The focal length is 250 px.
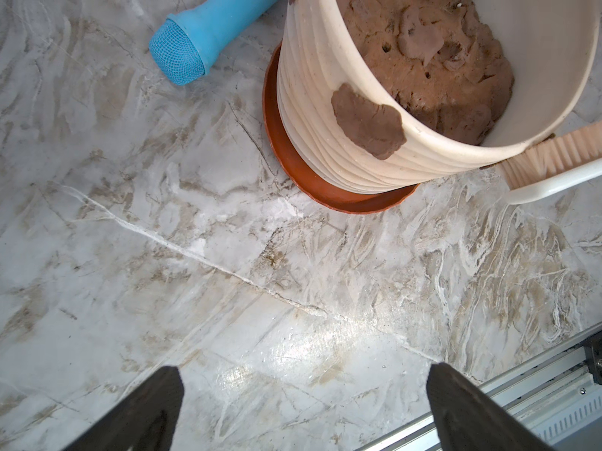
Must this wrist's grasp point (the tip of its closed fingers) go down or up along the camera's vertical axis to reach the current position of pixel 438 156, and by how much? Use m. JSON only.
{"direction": "up", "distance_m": 0.089}

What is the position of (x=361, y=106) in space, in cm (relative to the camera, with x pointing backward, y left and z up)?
(-13.6, -3.2, 5.9)

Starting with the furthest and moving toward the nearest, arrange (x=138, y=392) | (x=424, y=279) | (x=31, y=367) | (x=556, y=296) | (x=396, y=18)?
1. (x=556, y=296)
2. (x=424, y=279)
3. (x=31, y=367)
4. (x=396, y=18)
5. (x=138, y=392)

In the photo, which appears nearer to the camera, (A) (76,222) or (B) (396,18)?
(B) (396,18)

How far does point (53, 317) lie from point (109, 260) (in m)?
0.069

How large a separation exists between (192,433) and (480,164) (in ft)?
1.151

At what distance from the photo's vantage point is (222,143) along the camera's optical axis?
28.2 centimetres

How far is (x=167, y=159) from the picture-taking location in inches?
10.61

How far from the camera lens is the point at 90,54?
25.8cm

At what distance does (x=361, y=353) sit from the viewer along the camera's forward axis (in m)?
0.308

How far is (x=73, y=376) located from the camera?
24.5cm

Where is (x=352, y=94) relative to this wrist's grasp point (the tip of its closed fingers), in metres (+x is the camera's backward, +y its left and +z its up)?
(-0.043, -0.026, 0.119)

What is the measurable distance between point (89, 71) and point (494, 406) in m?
0.375

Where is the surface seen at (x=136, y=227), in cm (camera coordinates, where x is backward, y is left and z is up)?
(-26.1, 16.8, -0.2)

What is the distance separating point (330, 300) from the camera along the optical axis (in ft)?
0.991

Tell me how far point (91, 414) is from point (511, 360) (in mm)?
527

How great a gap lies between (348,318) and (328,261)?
0.072m

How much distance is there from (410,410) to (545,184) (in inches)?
12.02

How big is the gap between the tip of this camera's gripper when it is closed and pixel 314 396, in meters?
0.244

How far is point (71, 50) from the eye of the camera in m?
0.255

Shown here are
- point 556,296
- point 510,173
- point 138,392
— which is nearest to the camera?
point 138,392

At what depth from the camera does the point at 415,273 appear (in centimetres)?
32.8

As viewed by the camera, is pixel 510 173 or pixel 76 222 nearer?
pixel 510 173

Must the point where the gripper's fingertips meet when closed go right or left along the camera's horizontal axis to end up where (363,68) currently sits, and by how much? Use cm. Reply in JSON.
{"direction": "right", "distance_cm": 2.9}

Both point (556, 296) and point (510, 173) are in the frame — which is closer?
point (510, 173)

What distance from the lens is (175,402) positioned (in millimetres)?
88

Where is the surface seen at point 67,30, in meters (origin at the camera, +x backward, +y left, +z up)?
(-0.255, 0.225, 0.177)
